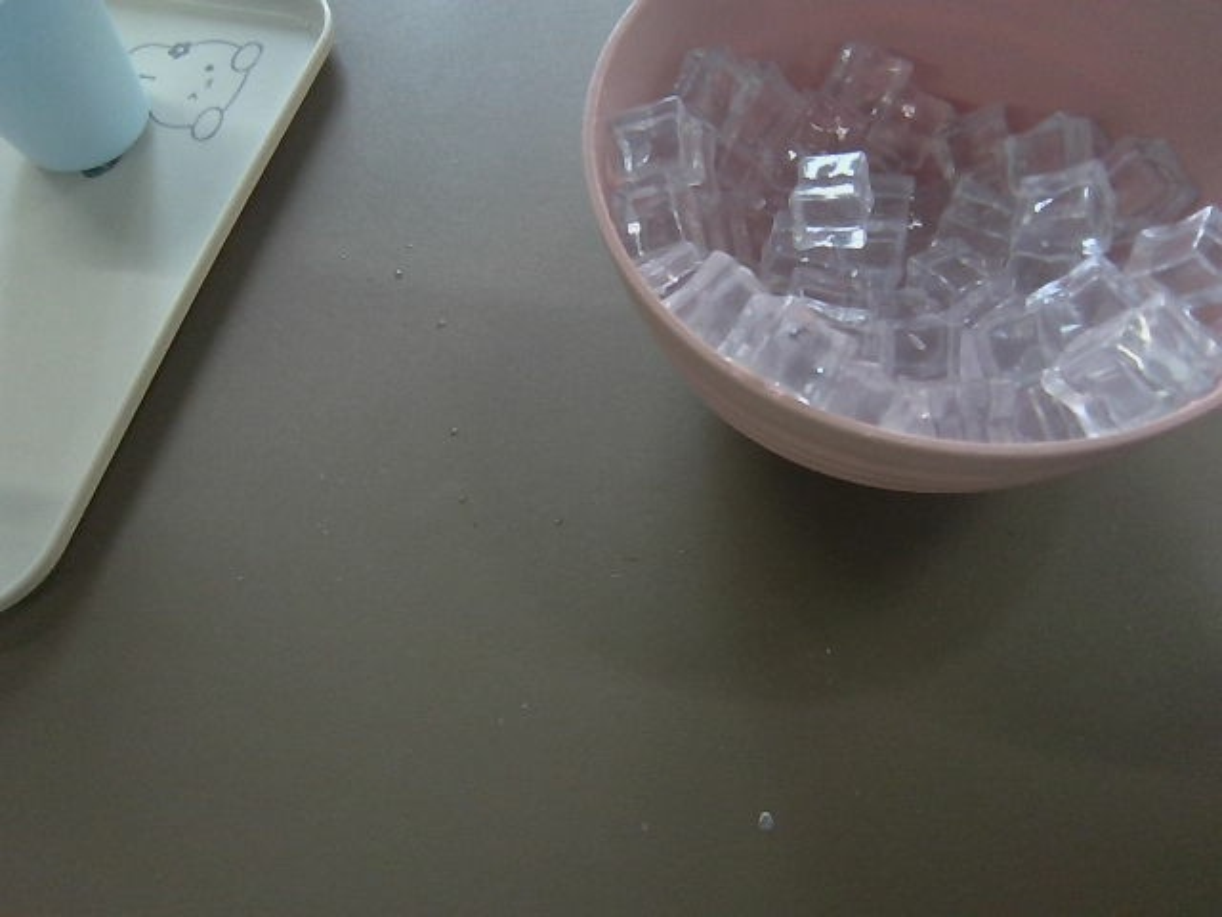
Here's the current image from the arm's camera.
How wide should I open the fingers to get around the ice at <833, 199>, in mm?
25 mm
